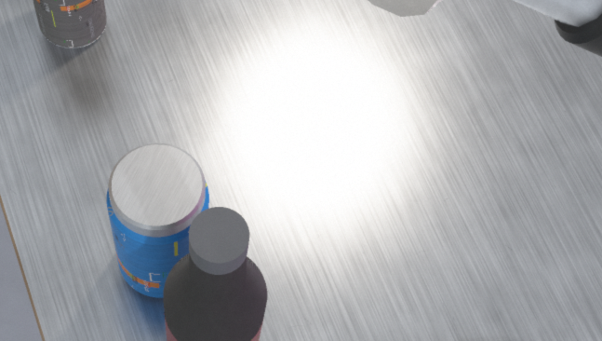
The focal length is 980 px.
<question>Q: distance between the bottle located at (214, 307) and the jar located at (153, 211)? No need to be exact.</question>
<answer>0.09 metres</answer>
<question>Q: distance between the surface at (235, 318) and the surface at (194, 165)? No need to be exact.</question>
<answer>0.11 metres</answer>
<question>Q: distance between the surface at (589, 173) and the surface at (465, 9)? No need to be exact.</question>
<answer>0.18 metres</answer>
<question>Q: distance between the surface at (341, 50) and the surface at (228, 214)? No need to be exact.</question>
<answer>0.35 metres</answer>
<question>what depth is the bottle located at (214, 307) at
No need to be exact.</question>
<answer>0.53 metres</answer>
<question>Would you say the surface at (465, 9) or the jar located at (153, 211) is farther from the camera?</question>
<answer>the surface at (465, 9)</answer>
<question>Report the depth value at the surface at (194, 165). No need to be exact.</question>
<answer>0.62 metres</answer>
